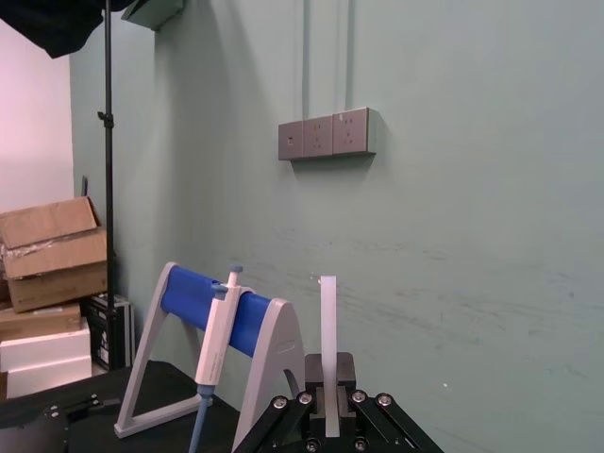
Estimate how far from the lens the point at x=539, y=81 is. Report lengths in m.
Its depth is about 0.554m.

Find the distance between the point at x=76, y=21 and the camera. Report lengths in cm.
It's roughly 103.6cm from the lens.

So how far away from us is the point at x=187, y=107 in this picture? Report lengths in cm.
Roughly 126.4cm from the viewpoint.

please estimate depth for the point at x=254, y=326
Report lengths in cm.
It's 44.4cm away.

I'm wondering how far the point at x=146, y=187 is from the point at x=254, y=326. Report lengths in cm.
125.4cm

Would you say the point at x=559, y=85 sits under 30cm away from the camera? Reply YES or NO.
NO.

